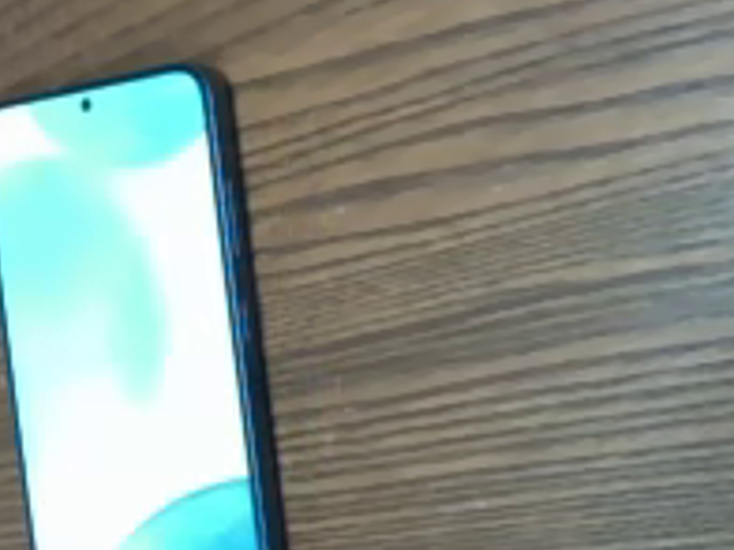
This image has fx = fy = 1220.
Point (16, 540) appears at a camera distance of 347 millimeters.
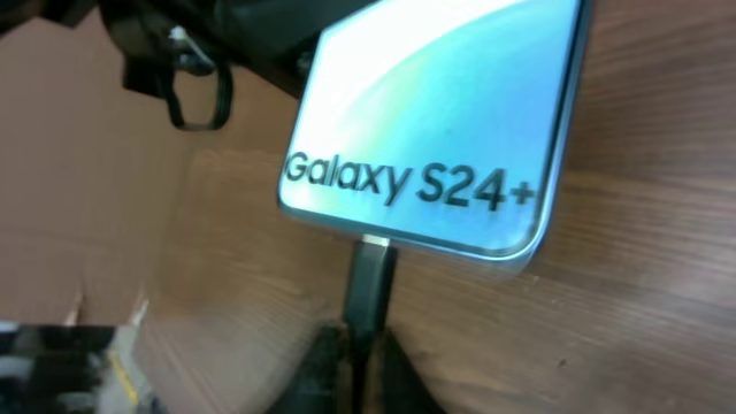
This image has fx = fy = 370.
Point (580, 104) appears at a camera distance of 280 millimeters.
